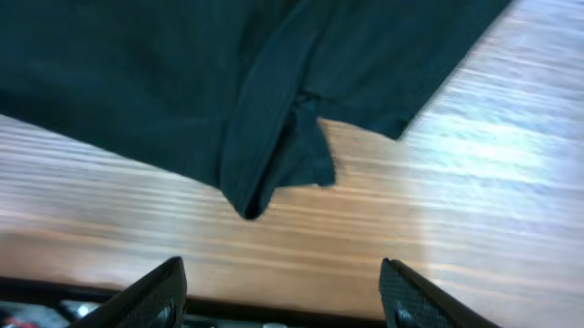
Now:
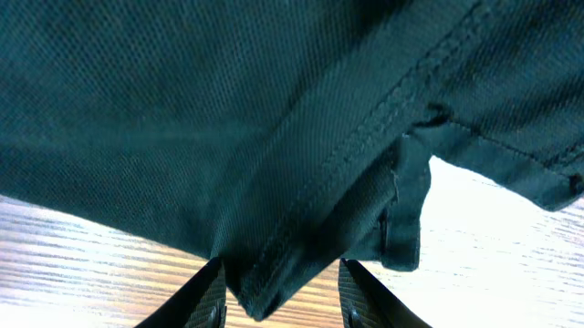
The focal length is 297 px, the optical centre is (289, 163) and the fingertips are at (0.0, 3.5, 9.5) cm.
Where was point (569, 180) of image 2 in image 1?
[395, 122]
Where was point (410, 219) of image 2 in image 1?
[322, 154]
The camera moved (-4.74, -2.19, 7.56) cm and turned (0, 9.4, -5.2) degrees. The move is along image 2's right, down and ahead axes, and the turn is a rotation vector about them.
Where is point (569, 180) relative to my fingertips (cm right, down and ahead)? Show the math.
Same point in image 1: (395, 122)
Lens distortion: small
Corrected for the turn = (395, 122) rotated by (0, -9.4, 5.2) degrees = (346, 131)
Parallax in x = 346 - 569 = -223 px
Pixels from centre = 346 - 289 = 57 px
Depth = (focal length × move right - pixels from centre × move ahead) / parallax = (297 × (-4.74) - 57 × 7.56) / (-223) = (-1407.78 - 430.92) / (-223) = -1838.7 / (-223) = 8.2 cm
Right of the camera = (x - centre x) × depth / focal length = (569 - 289) × 8.2 / 297 = 7.7 cm
Down from the camera = (y - centre y) × depth / focal length = (180 - 163) × 8.2 / 297 = 0.5 cm
From the fingertips = (right, down, depth) - fingertips = (7.7, 0.5, 8.2) - (0.0, 3.5, 9.5) = (7.7, -3.0, -1.3) cm
Between the fingers? no
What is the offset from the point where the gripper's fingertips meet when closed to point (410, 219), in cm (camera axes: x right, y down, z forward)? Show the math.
Same point in image 1: (322, 154)
Lens distortion: small
Corrected for the turn = (322, 154) rotated by (0, -9.4, 5.2) degrees = (274, 155)
Parallax in x = 274 - 410 = -136 px
Pixels from centre = 274 - 289 = -15 px
Depth = (focal length × move right - pixels from centre × move ahead) / parallax = (297 × (-4.74) - (-15) × 7.56) / (-136) = (-1407.78 - (-113.4)) / (-136) = -1294.38 / (-136) = 9.5 cm
Right of the camera = (x - centre x) × depth / focal length = (410 - 289) × 9.5 / 297 = 3.9 cm
Down from the camera = (y - centre y) × depth / focal length = (219 - 163) × 9.5 / 297 = 1.8 cm
From the fingertips = (right, down, depth) - fingertips = (3.9, 1.8, 9.5) - (0.0, 3.5, 9.5) = (3.9, -1.7, 0.0) cm
Between the fingers? maybe
